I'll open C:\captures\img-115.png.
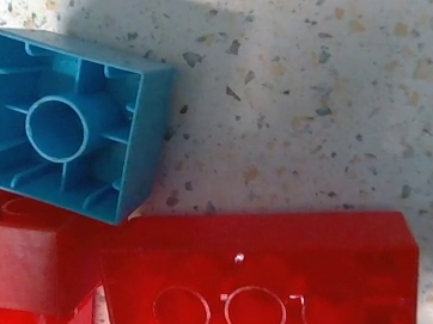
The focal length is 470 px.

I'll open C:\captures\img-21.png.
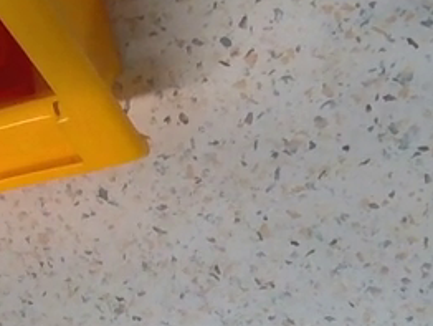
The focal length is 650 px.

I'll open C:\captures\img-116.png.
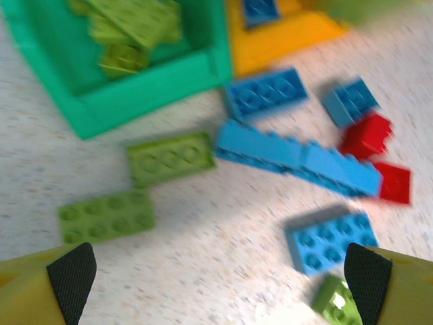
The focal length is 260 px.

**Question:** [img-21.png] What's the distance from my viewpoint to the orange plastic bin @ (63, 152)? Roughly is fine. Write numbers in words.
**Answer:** sixteen centimetres

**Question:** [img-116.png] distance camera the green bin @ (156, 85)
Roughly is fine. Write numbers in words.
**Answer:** eighteen centimetres

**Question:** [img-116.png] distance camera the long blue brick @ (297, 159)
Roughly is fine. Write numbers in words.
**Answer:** nineteen centimetres

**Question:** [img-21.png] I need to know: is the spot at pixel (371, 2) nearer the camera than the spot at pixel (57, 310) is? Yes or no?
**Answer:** yes

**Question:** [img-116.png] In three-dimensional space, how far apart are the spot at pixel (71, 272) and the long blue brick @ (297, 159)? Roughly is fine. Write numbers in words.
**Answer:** sixteen centimetres

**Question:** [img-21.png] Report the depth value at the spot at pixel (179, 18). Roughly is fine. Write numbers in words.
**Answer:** nineteen centimetres

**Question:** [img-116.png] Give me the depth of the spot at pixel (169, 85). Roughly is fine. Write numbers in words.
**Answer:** eighteen centimetres

